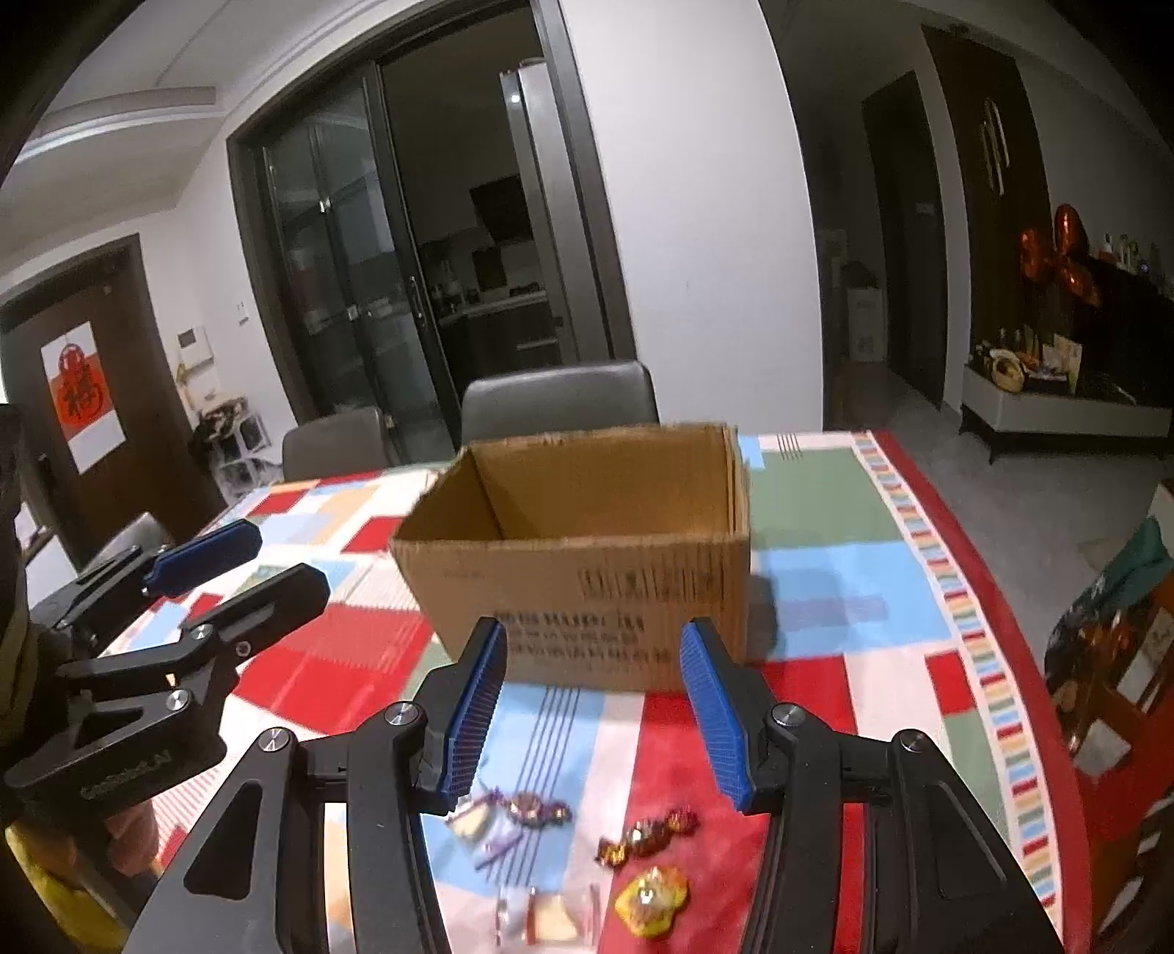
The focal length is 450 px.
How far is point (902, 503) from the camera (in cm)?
44.1
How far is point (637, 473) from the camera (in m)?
0.378
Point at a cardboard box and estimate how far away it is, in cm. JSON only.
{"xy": [593, 541], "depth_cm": 24.3}
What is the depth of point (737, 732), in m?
0.074
